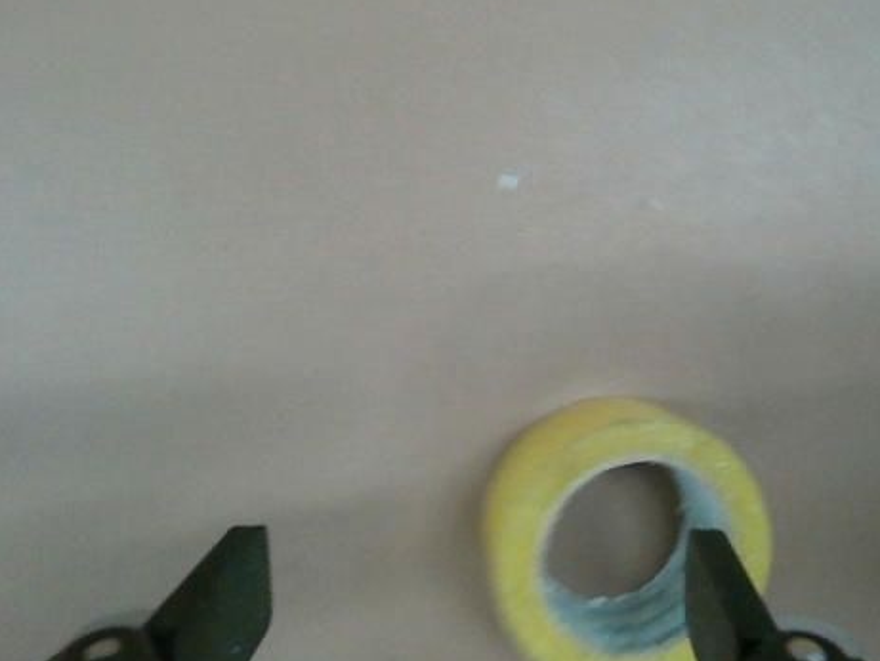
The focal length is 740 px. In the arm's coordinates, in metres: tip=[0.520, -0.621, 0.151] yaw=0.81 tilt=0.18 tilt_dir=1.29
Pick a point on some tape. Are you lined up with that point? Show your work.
Tape: at (621, 644)
Where the gripper would land: (441, 439)
Error right in the image ≈ 0.070 m
Error up in the image ≈ -0.084 m
Image right, in the arm's axes = (cos(yaw), sin(yaw)) = (cos(0.81), sin(0.81)) = (0.689, 0.724)
Image up, in the arm's axes = (-sin(yaw), cos(yaw)) = (-0.724, 0.689)
Move = error right * image right + error up * image up = 0.070 * (0.689, 0.724) + (-0.084) * (-0.724, 0.689) = (0.109, -0.007) m
Target = tip + move = (0.520, -0.621) + (0.109, -0.007) = (0.629, -0.628) m
Length of the move = sqrt(0.109^2 + (-0.007)^2) = 0.109 m
Lined up (within 0.02 m)? 0.109 >= 0.02, so no
